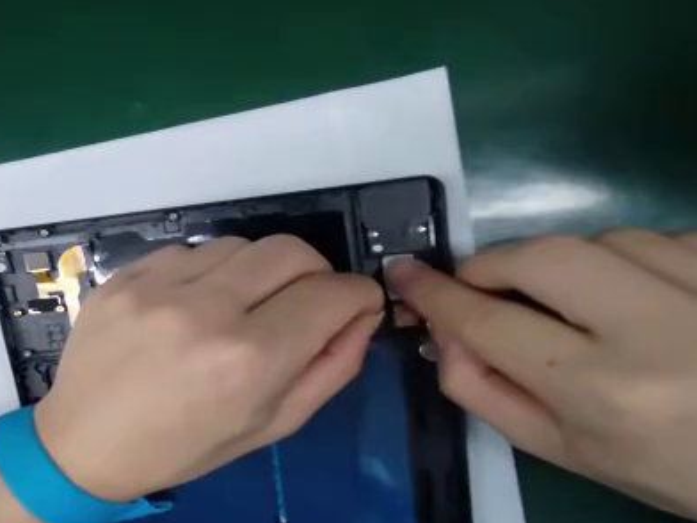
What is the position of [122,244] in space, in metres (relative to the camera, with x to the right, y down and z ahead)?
(-0.078, -0.010, 0.196)

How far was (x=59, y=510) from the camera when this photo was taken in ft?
0.484

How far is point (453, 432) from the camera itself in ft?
0.712

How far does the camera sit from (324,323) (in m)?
0.155

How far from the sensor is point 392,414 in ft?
0.702

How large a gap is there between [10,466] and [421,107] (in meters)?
0.197

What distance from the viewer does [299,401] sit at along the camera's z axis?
0.172m

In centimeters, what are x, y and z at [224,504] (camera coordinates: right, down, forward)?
(-4.3, 12.2, 20.3)

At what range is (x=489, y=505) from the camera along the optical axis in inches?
8.44

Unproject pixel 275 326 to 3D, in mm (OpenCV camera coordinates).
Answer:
(-17, 21, 145)

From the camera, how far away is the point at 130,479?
147 mm

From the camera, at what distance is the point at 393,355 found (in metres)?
0.215

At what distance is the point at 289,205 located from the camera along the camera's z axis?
205mm

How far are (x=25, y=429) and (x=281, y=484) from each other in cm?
10.0

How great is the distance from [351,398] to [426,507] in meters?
0.059
